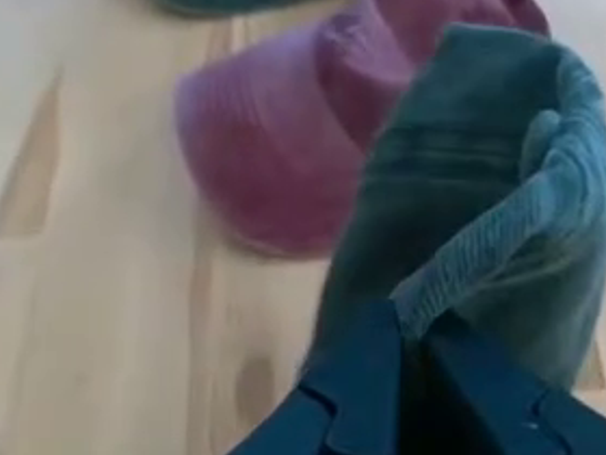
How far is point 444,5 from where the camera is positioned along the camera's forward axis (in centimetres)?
35.7

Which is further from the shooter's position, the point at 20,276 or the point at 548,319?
the point at 20,276

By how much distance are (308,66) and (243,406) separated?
164 millimetres

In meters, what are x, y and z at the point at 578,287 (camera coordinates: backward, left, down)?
(-0.115, -0.046, 0.010)

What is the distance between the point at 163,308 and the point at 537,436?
0.299 m

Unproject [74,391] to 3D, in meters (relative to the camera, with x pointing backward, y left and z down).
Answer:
(-0.334, 0.105, 0.075)

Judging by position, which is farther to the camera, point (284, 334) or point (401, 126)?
point (284, 334)

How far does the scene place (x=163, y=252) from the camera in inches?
14.30

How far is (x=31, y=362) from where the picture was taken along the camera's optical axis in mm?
344

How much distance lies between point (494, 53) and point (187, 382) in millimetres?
235

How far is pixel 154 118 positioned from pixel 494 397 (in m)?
0.363

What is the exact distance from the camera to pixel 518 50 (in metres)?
0.136

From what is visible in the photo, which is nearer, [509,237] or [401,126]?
[509,237]

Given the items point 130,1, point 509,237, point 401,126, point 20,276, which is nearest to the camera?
point 509,237

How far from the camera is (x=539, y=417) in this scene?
67 millimetres

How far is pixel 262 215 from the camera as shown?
340 mm

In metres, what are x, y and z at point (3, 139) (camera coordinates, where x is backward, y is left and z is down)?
(-0.417, 0.173, -0.051)

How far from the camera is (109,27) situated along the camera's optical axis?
452 mm

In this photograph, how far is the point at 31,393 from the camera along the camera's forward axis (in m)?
0.337

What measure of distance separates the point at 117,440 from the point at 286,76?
18.6 centimetres

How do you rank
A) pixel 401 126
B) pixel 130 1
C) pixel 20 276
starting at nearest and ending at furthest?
pixel 401 126 < pixel 20 276 < pixel 130 1

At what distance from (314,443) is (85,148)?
37.0 centimetres

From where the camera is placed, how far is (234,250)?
358 mm
